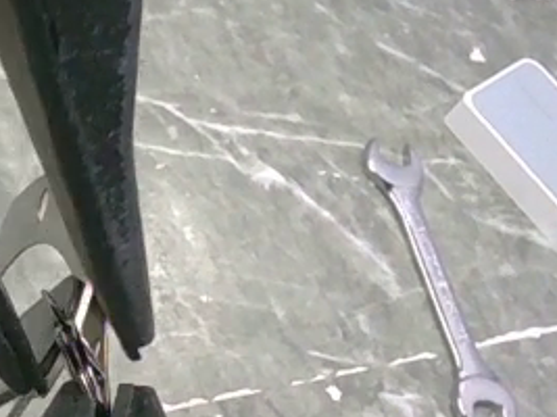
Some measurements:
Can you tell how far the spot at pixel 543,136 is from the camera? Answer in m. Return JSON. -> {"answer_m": 0.547}
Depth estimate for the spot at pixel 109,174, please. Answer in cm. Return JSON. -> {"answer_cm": 11.4}
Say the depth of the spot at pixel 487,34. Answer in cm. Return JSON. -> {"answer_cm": 60.7}
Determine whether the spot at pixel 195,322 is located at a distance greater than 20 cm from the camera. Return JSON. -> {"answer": true}
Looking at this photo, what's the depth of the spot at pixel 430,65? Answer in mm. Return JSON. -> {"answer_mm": 573}
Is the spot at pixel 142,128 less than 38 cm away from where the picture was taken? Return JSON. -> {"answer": false}
